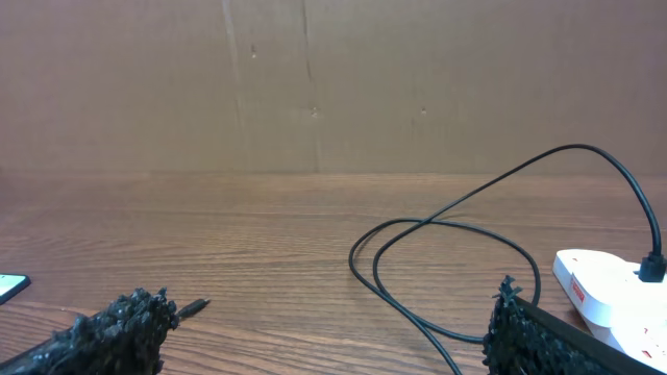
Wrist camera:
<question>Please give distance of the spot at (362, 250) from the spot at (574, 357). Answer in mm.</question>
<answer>362 mm</answer>
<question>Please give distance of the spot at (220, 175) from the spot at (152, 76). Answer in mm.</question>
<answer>228 mm</answer>
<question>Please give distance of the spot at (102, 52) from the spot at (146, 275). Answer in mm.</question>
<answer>490 mm</answer>
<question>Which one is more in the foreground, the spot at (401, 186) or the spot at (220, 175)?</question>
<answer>The spot at (401, 186)</answer>
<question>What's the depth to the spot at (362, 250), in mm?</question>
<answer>423 mm</answer>
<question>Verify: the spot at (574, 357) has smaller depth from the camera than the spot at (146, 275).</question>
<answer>Yep</answer>
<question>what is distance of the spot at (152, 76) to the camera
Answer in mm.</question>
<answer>649 mm</answer>
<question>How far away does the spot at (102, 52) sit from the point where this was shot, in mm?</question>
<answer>650 mm</answer>
